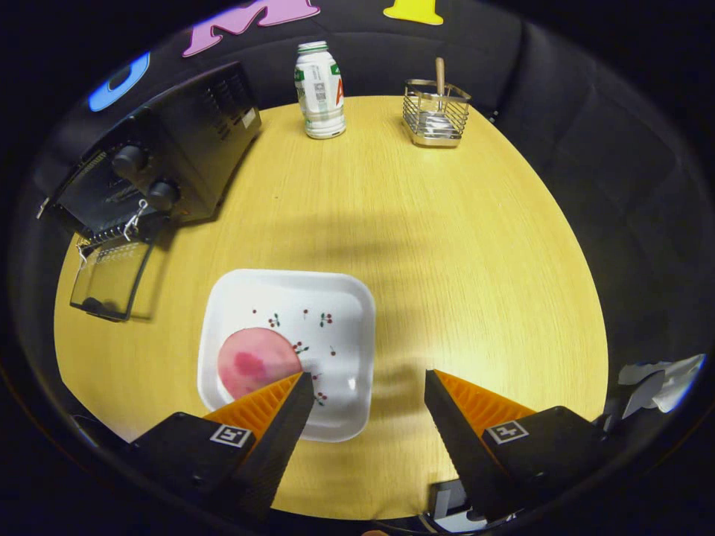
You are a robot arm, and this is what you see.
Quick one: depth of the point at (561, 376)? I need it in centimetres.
15.5 centimeters
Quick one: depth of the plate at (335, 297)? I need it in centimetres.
21.1 centimeters
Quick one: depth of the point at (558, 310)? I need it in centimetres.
18.7 centimeters
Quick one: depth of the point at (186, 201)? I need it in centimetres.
21.1 centimeters
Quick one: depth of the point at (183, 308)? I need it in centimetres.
21.8 centimeters
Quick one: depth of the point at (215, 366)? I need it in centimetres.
18.4 centimeters
